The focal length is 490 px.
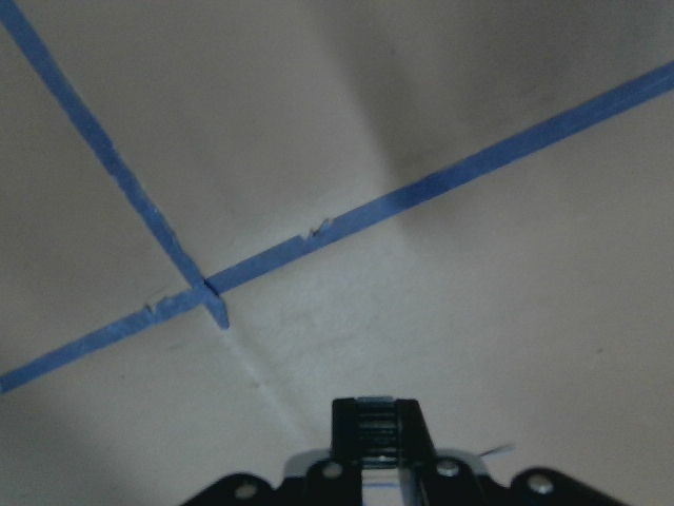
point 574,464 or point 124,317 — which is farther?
point 574,464

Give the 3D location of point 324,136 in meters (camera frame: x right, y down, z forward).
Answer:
(-0.007, -0.046, 0.196)

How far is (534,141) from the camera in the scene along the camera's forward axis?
0.192 m

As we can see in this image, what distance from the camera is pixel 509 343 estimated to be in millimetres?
232

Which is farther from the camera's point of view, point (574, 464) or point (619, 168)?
point (574, 464)

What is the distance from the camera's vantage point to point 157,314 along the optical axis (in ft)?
0.776

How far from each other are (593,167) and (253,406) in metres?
0.198

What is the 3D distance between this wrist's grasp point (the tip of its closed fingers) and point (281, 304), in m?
0.088

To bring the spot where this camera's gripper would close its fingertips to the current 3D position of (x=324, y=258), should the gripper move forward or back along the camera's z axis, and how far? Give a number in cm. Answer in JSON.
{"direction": "forward", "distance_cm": 5.9}

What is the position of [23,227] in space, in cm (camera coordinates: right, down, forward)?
(-14.6, -1.0, 22.1)

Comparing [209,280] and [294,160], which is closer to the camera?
[294,160]

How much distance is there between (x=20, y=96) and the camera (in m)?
0.196

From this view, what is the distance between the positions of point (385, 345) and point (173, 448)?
5.48 inches

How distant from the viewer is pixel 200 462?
27.8 cm

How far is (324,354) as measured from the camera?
0.790ft

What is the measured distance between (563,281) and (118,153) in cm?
20.0

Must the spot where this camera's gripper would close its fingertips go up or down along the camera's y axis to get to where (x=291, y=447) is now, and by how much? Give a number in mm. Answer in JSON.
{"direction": "down", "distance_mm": 49}

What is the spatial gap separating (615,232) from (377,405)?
0.131m

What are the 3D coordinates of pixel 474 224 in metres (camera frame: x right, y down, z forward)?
(0.056, -0.011, 0.208)

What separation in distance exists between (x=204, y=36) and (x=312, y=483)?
0.519 feet

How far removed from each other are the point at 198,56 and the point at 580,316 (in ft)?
0.651

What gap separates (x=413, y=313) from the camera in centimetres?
22.8

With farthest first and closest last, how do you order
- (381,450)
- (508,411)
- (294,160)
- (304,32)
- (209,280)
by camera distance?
1. (508,411)
2. (209,280)
3. (294,160)
4. (304,32)
5. (381,450)

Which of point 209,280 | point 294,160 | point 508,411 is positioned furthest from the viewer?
point 508,411

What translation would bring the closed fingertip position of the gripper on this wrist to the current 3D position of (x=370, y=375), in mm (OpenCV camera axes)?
(3, 3, 85)

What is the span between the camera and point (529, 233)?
208mm

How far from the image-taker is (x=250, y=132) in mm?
197
